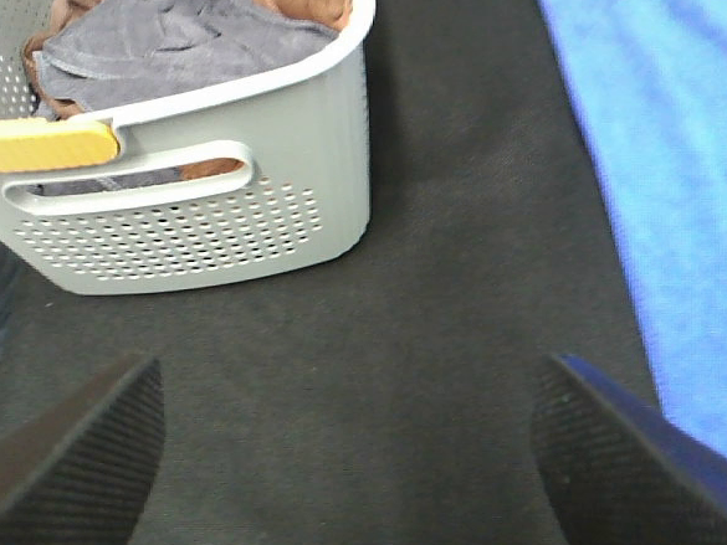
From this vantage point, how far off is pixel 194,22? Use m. about 0.484m
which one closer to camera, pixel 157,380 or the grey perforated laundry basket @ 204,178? pixel 157,380
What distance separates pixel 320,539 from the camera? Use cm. about 35.1cm
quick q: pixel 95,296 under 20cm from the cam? nope
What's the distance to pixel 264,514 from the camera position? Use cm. about 35.9cm
